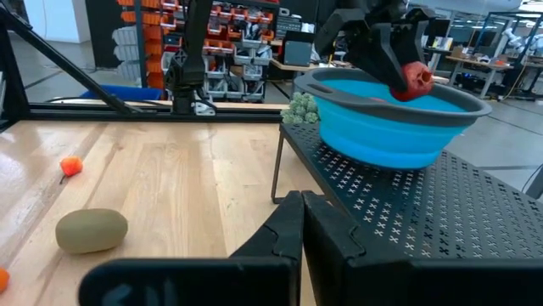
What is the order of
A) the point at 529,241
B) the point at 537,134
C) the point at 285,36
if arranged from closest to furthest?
the point at 529,241, the point at 285,36, the point at 537,134

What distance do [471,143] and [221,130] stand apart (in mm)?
3693

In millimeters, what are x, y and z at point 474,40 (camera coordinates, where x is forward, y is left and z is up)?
(5254, -3935, 2230)

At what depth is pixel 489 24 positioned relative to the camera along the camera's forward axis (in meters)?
5.069

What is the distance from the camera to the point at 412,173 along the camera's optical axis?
30.2cm

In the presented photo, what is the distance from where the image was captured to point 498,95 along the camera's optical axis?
5.491 m

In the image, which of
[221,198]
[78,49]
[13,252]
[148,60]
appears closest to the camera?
[13,252]

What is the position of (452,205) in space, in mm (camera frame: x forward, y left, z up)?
(253, -168, -47)

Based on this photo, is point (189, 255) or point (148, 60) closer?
point (189, 255)

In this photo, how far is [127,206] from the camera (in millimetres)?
405

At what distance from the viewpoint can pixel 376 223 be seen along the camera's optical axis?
0.714 ft

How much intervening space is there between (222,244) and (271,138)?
0.374m

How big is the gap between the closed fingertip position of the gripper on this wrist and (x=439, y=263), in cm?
7.6

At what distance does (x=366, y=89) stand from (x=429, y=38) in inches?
220.55

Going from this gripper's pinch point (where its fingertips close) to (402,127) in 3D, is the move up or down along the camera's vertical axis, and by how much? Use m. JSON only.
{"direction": "up", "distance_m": 0.043}

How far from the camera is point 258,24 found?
2.174m

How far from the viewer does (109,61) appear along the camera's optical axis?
4.202 m

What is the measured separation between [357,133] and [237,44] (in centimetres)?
215.4

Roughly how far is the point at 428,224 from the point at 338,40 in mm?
210

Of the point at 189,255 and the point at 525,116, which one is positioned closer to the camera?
the point at 189,255

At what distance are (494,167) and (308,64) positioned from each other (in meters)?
2.191

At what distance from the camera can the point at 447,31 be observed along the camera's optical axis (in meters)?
4.815

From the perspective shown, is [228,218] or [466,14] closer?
[228,218]

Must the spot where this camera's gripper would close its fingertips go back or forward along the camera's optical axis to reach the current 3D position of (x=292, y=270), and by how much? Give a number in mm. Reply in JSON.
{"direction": "back", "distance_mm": 75}

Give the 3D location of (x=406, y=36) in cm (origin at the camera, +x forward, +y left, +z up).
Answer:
(33.9, -16.8, 14.9)

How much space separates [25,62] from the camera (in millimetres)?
3824

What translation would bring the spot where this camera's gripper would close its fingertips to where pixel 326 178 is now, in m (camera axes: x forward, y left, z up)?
(0.163, -0.043, -0.005)
